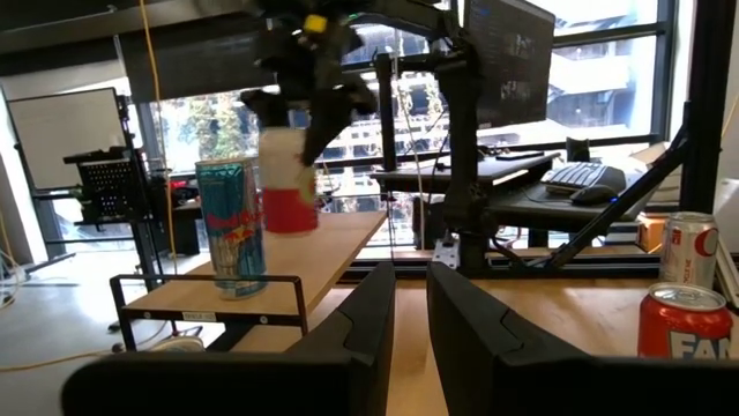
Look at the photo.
Q1. Which object has the greater depth, the keyboard seen at column 566, row 179 or the blue-and-silver can seen at column 226, row 177?
A1. keyboard

Q2. What is the true length of the blue-and-silver can seen at column 226, row 177, not its size in pixels in m?
A2. 0.13

Q3. Can you estimate how wide the blue-and-silver can seen at column 226, row 177 actually is in m?
A3. 0.05

